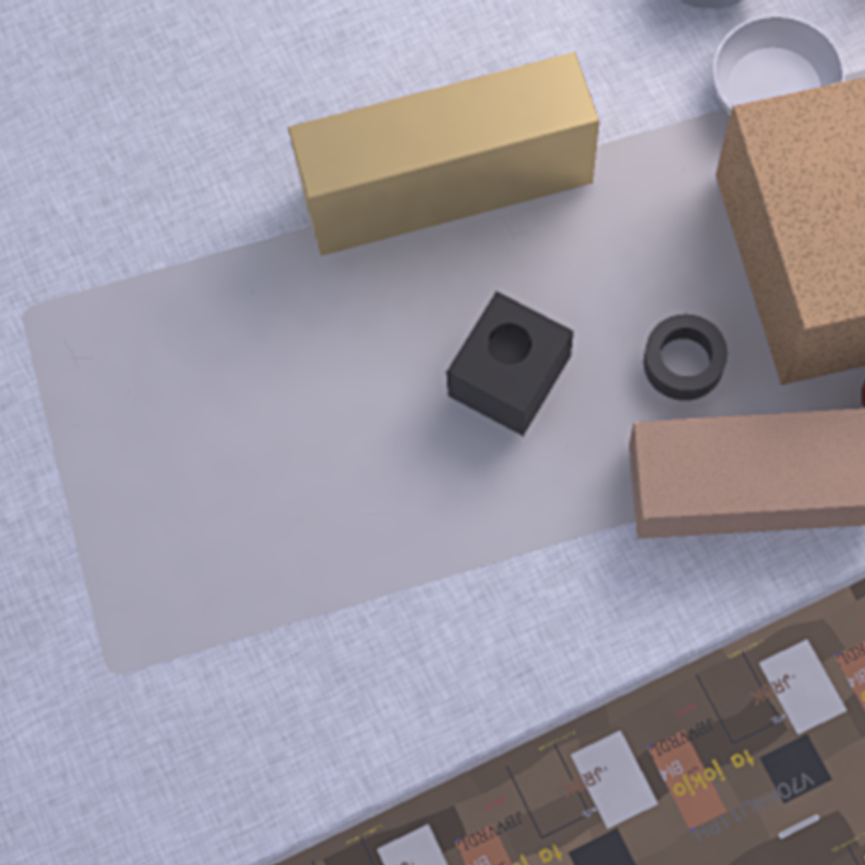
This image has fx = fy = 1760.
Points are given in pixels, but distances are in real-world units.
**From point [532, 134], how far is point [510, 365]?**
14 cm

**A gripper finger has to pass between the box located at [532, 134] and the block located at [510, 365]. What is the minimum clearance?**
7 cm

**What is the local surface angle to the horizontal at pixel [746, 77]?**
0°

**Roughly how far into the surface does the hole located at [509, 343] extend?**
1 cm

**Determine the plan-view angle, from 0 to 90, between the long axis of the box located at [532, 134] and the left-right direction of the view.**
16°

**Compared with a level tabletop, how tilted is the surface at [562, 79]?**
0°

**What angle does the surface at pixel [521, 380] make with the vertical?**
90°

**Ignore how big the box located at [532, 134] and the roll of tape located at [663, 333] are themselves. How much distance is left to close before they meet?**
11 cm

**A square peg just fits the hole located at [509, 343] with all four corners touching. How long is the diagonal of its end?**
3 cm

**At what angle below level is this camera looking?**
70°

